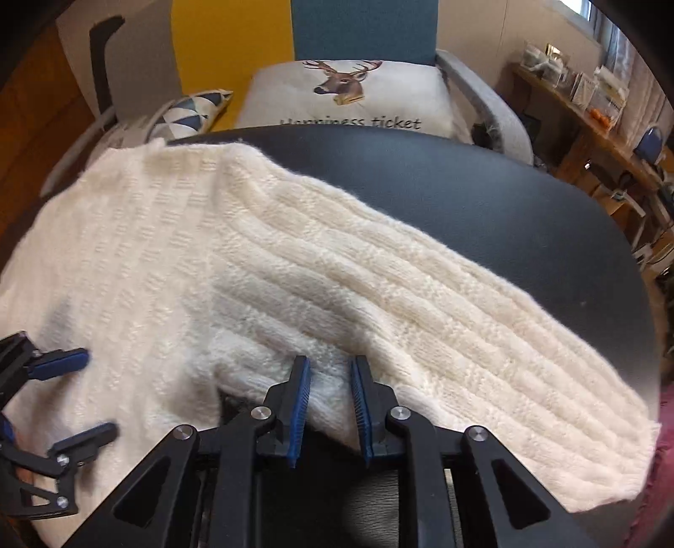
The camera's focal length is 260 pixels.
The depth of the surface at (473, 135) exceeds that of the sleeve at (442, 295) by 26.1 cm.
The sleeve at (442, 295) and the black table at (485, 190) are 12.6 cm apart.
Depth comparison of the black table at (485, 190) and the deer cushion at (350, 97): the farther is the deer cushion.
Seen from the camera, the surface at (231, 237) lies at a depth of 15.3 cm.
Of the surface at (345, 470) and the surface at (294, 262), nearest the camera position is the surface at (345, 470).
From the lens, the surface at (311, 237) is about 14.8 cm away.
